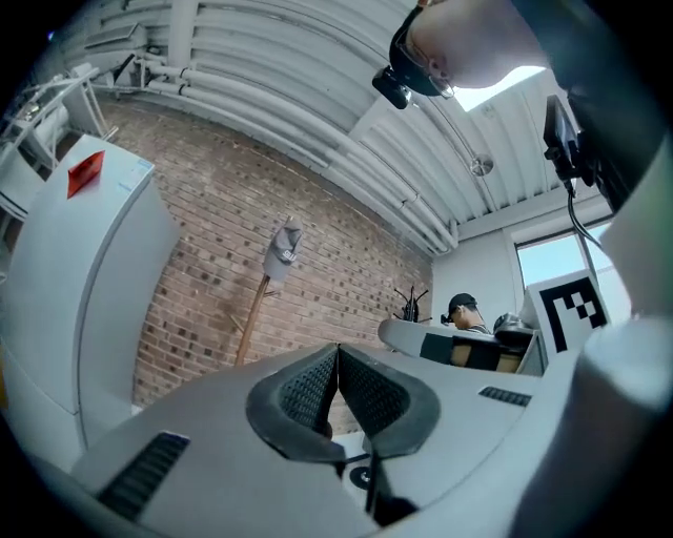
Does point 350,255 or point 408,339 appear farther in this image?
point 350,255

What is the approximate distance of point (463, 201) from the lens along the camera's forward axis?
5.180 feet

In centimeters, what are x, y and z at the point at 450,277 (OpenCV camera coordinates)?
(157.3, 13.9, 189.8)

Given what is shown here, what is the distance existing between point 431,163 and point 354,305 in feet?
5.27

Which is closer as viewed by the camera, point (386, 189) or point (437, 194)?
point (386, 189)

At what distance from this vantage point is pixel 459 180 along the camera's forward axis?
135.5cm

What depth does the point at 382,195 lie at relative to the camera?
4.954ft

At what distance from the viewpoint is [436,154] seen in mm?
1201

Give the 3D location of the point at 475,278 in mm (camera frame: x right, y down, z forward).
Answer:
(1743, 139, 1599)

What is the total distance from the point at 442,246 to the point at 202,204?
2.51 m

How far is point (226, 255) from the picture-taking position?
34.01 inches

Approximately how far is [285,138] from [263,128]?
19.9cm

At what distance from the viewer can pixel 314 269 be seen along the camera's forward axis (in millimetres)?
1167

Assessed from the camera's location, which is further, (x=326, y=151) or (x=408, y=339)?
(x=326, y=151)

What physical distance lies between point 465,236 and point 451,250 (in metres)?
0.27

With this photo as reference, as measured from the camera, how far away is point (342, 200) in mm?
1474

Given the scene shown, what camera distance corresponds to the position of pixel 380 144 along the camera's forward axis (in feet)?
4.21

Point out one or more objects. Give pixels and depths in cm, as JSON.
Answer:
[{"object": "stand", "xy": [252, 319], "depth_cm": 58.7}, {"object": "cap", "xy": [284, 248], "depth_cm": 59.9}]
